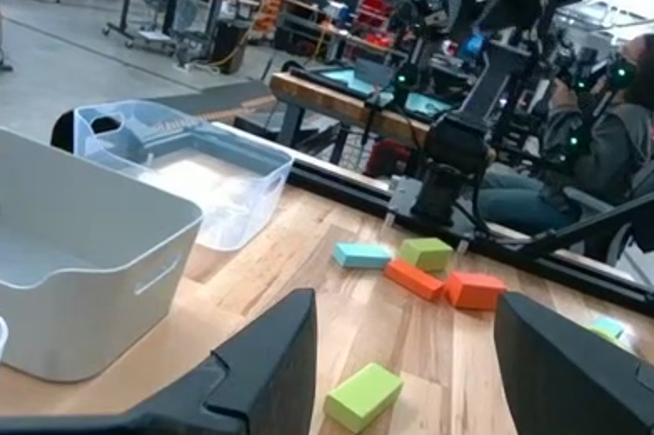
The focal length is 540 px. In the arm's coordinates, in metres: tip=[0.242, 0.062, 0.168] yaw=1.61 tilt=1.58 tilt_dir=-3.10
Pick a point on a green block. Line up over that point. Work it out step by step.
Green block: pixel (359, 400)
Where the gripper would land: below the picture
Offset right in the picture ≈ 0.033 m
Offset up in the picture ≈ 0.198 m
Picture right, in the arm's axes = (cos(yaw), sin(yaw)) = (cos(1.61), sin(1.61)) = (-0.039, 0.999)
Picture up, in the arm's axes = (-sin(yaw), cos(yaw)) = (-0.999, -0.039)
Move = offset right × picture right + offset up × picture up = 0.033 × (-0.039, 0.999) + 0.198 × (-0.999, -0.039) = (-0.199, 0.025) m
New position = tip + move = (0.242, 0.062) + (-0.199, 0.025) = (0.043, 0.087) m
Length of the move = √((-0.199)² + 0.025²) = 0.201 m
Lined up already (within 0.02 m)? 0.201 ≥ 0.02, so no
